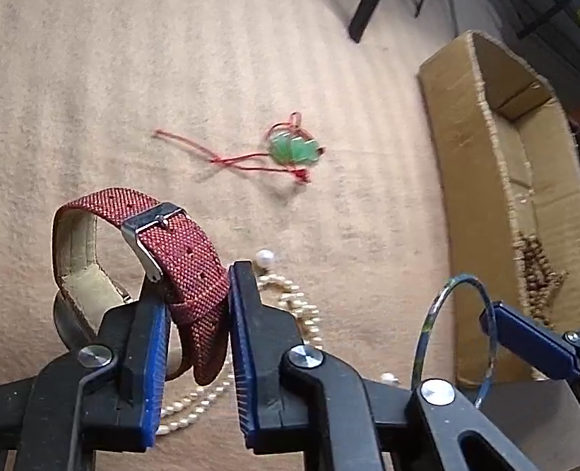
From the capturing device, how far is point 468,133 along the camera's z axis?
0.29 metres

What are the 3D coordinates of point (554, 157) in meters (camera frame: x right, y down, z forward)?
(0.274, -0.064, 0.381)

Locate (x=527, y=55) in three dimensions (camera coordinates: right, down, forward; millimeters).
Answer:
(1045, -684, 1533)

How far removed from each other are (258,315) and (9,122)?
15.1cm

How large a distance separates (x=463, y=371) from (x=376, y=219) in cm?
12.3

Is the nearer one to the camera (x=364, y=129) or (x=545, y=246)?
(x=364, y=129)

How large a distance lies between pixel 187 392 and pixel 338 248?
4.51 inches

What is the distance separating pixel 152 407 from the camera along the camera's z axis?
7.4 centimetres

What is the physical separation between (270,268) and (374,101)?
158mm

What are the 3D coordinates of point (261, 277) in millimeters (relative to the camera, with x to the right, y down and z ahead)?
(-13, 21, 214)

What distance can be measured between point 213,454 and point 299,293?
0.09 m

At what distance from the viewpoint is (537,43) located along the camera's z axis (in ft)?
5.55

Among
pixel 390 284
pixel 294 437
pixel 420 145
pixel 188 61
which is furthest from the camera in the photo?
pixel 420 145

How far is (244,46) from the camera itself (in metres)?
0.25

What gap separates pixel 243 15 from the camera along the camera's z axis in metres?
0.26

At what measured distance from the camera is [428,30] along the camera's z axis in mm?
392

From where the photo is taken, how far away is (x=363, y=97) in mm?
299

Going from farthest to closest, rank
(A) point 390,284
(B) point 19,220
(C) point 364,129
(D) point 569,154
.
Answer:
(D) point 569,154, (C) point 364,129, (A) point 390,284, (B) point 19,220

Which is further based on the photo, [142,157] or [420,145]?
[420,145]

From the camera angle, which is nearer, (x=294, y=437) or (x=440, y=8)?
(x=294, y=437)

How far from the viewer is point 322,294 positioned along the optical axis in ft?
0.77

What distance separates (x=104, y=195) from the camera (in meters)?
0.11

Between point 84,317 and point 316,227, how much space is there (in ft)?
0.47
